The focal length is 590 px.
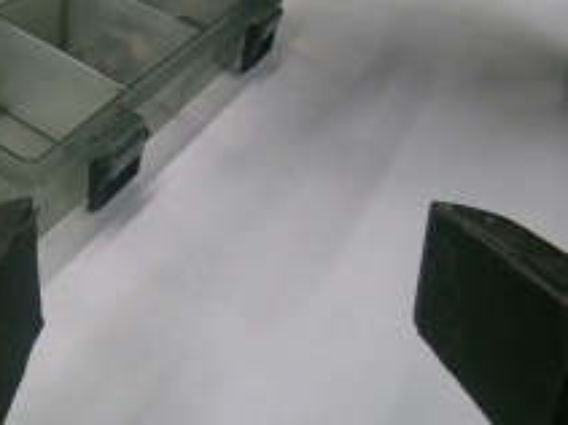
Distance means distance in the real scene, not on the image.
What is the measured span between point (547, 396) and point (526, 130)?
0.27m

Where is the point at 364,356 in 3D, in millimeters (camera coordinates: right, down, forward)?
(26, 48, 202)

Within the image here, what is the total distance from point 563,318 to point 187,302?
0.432ft

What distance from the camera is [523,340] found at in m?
0.09

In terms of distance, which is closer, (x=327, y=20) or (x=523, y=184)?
(x=523, y=184)

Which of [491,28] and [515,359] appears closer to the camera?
[515,359]

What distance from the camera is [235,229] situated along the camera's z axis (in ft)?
0.72

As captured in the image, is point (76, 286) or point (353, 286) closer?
point (76, 286)

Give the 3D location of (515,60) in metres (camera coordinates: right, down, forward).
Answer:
(0.132, -0.089, 0.378)

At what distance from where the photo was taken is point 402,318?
0.22 m

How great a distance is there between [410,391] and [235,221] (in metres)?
0.08

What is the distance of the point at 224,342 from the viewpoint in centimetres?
18.7

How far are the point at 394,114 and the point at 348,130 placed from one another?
1.28 inches

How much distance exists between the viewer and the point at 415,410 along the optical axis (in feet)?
0.64

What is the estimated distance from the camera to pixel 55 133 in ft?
0.71

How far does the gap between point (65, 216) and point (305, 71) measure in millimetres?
158

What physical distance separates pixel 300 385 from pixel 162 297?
0.05 m

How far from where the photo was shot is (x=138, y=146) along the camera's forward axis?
0.653 feet

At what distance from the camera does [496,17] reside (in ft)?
1.35

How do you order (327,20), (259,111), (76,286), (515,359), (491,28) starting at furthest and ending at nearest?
(491,28) → (327,20) → (259,111) → (76,286) → (515,359)

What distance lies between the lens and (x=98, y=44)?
0.24 metres

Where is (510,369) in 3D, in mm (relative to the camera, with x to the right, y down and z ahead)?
(31, 22, 89)

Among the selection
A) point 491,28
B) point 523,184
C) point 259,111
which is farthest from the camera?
point 491,28
